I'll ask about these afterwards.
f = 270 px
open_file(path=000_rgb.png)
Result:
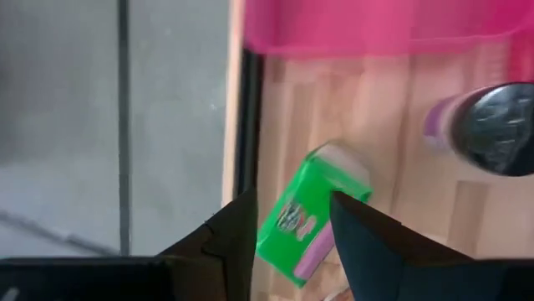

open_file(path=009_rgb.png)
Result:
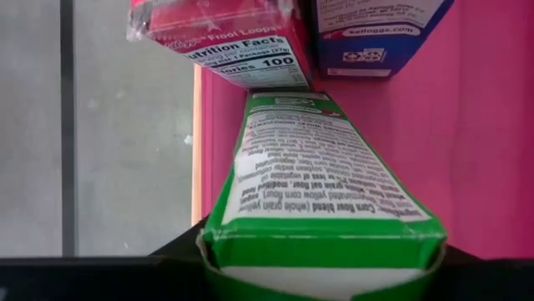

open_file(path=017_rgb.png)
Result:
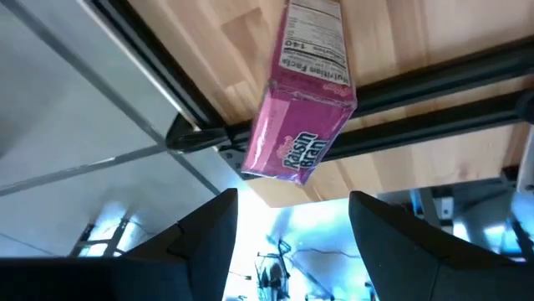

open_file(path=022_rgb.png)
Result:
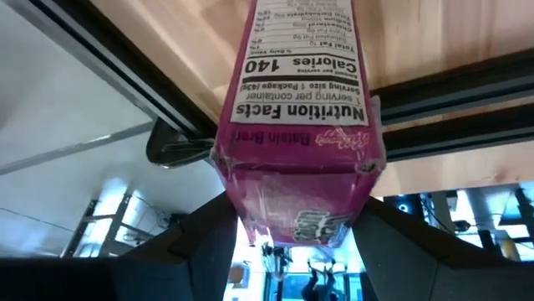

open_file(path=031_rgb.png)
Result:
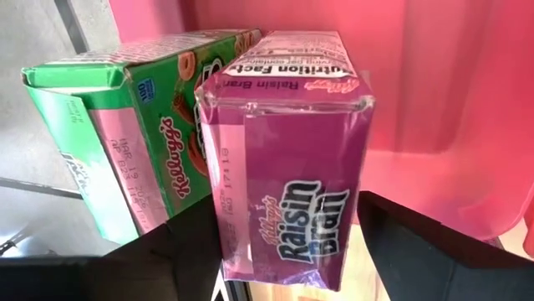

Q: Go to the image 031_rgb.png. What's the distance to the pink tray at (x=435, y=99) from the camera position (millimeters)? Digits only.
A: 164
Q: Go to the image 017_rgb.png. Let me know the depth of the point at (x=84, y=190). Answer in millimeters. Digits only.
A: 2277
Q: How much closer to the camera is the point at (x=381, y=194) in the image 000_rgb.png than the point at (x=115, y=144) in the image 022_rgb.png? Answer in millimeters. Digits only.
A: 1632
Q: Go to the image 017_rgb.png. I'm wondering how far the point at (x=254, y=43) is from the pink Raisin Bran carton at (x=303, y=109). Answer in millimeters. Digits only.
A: 137
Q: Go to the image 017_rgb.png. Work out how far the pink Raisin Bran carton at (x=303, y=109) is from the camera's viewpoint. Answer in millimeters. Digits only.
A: 123
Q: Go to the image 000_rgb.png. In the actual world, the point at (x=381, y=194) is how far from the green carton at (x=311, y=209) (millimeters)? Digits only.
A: 131
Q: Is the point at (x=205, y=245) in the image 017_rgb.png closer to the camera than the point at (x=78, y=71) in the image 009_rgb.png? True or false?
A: true
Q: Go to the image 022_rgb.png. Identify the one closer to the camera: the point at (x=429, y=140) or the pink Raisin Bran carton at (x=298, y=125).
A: pink Raisin Bran carton at (x=298, y=125)
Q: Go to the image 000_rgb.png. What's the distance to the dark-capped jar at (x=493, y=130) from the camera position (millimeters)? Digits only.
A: 125
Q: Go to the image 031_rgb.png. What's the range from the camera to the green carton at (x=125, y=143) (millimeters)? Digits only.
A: 82
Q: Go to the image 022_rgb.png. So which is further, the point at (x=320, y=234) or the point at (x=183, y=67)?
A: point at (x=183, y=67)
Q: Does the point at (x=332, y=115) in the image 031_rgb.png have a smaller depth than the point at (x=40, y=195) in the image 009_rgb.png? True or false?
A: true
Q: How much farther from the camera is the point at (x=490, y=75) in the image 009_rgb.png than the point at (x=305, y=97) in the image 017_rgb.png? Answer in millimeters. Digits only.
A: 35
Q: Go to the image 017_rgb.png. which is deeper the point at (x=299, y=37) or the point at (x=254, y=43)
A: point at (x=254, y=43)
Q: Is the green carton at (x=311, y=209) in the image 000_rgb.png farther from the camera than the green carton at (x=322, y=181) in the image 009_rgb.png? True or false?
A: true
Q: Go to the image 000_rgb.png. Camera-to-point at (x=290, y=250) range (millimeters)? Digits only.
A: 154
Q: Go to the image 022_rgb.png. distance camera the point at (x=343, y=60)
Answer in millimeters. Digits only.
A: 79
